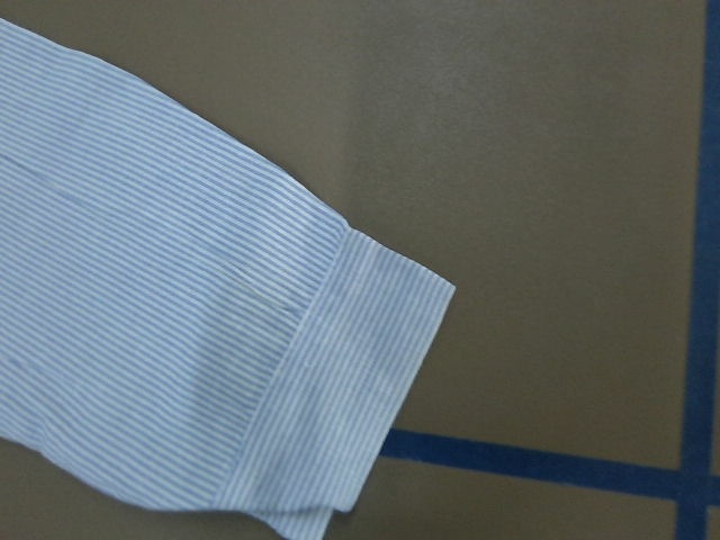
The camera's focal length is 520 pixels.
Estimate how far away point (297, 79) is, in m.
0.194
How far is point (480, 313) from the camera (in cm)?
17.8
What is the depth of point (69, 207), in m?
0.194
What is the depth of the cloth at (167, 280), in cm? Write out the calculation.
Real size ≈ 13.0 cm
Edge pixels: (75, 475), (235, 139)
Size in the image = √((235 - 75)² + (475 - 139)²) = 372 px
Depth = focal length · real size / size in the image = 520 · 13.0 / 372 = 18.2 cm
